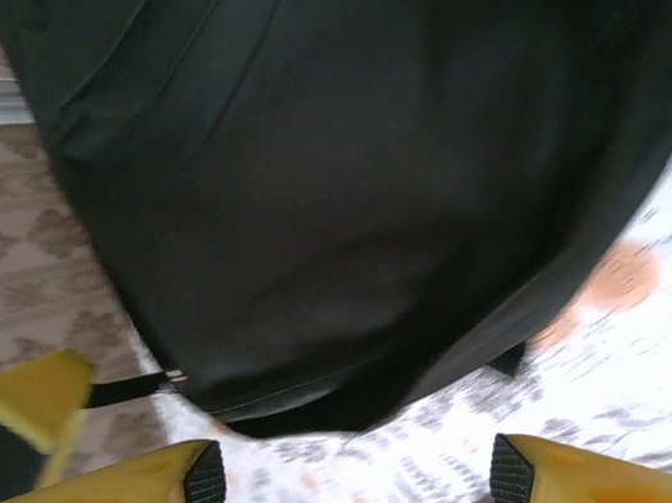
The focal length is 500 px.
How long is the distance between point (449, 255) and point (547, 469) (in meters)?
0.139

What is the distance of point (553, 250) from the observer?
0.614 ft

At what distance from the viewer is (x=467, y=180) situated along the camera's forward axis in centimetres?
20.0

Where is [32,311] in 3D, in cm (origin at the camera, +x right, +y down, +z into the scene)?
(-37.4, 7.3, 61.3)

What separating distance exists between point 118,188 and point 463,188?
0.578 ft

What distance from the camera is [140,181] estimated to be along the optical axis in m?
0.256

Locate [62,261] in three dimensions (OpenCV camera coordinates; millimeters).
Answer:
(-356, 13, 651)

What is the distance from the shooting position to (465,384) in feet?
0.860

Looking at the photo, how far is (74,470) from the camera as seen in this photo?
58.5 cm

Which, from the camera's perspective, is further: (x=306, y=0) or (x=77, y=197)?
(x=77, y=197)

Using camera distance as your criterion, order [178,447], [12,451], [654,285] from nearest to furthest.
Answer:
[178,447], [12,451], [654,285]

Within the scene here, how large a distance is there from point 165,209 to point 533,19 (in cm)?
18.1

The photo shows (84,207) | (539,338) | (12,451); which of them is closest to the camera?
(12,451)

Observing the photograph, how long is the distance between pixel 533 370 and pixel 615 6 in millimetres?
155

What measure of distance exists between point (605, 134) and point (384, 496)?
268 mm

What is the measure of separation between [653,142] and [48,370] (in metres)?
0.233

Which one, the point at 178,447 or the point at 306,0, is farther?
the point at 306,0

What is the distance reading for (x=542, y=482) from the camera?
69mm

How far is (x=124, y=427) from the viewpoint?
63.3 centimetres

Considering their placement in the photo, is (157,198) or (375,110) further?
(157,198)

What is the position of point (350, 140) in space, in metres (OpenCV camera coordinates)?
(0.006, -0.047, 0.212)

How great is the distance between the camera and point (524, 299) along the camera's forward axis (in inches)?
7.33

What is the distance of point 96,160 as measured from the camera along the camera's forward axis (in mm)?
268
